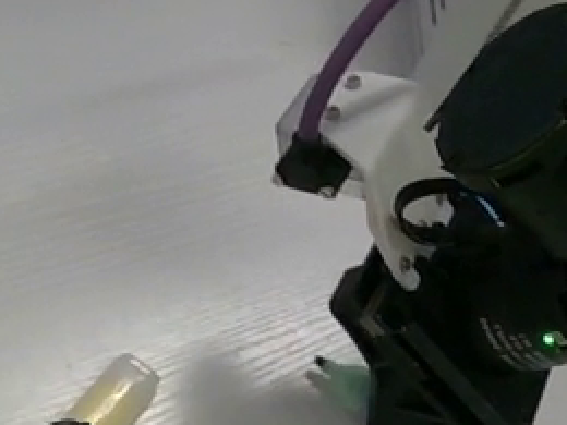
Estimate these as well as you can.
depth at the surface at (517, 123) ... 22.7 centimetres
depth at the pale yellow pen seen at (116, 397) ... 37.9 centimetres
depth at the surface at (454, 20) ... 48.7 centimetres
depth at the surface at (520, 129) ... 22.5 centimetres
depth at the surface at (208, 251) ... 44.6 centimetres
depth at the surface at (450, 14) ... 48.3 centimetres
